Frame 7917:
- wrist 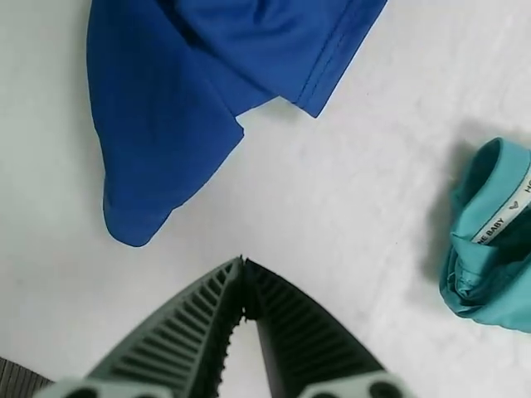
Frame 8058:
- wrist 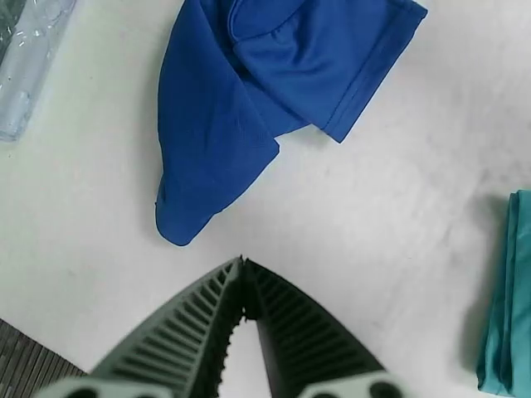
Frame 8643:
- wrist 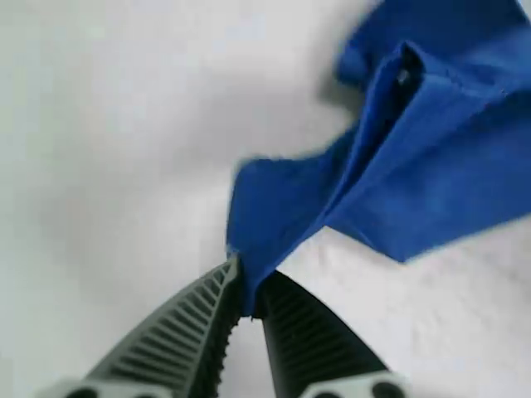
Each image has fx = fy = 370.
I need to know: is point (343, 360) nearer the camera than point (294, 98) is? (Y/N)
Y
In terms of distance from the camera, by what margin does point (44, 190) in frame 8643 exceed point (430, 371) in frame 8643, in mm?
about 42 millimetres
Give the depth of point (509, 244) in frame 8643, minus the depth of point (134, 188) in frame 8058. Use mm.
-82 millimetres
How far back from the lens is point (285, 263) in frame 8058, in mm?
about 291 millimetres
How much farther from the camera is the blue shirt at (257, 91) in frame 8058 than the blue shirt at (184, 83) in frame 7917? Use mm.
55 millimetres
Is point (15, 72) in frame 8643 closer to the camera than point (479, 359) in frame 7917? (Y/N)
N
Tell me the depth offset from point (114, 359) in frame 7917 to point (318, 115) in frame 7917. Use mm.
about 142 millimetres
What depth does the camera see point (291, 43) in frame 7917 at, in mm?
about 209 millimetres
